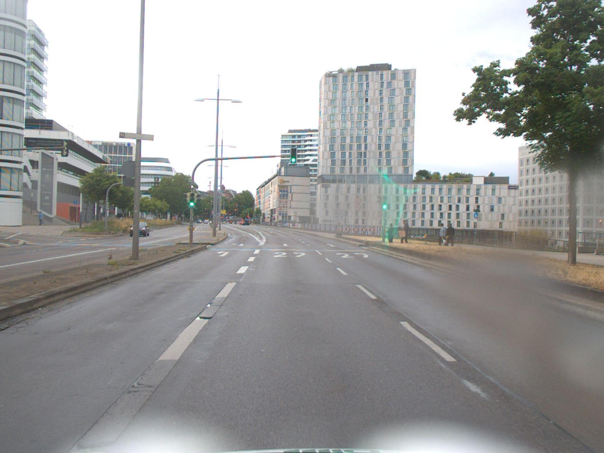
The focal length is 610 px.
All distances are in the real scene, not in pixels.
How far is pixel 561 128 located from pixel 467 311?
11.4m

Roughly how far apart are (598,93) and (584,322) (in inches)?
419

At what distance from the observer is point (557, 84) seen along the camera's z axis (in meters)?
19.6

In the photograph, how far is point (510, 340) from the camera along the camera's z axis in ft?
27.7

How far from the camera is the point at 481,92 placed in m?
21.2

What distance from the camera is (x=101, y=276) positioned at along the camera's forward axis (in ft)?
52.5

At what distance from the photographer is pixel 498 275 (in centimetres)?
1653

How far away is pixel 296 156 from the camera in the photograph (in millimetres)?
38859

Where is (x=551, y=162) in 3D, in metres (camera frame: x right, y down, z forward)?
(8.45, -2.08, 20.62)

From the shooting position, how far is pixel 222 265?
22.6m

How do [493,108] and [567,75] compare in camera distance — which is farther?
[493,108]

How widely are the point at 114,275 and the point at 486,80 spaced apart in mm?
13375

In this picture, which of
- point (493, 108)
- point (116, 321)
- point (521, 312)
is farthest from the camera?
point (493, 108)

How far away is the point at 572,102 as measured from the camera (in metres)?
19.1

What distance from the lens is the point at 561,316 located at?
10515 mm

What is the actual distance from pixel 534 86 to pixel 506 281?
8.02 meters

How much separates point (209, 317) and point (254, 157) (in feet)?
96.2

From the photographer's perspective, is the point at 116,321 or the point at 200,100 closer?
the point at 116,321

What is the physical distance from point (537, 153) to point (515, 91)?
2.22m

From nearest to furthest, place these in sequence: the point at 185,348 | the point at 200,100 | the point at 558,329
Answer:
the point at 185,348
the point at 558,329
the point at 200,100

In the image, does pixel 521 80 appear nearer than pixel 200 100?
Yes

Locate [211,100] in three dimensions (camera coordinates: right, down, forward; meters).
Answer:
(-8.51, -11.33, 57.49)

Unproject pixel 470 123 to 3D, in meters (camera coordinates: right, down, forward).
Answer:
(6.31, -3.67, 22.84)
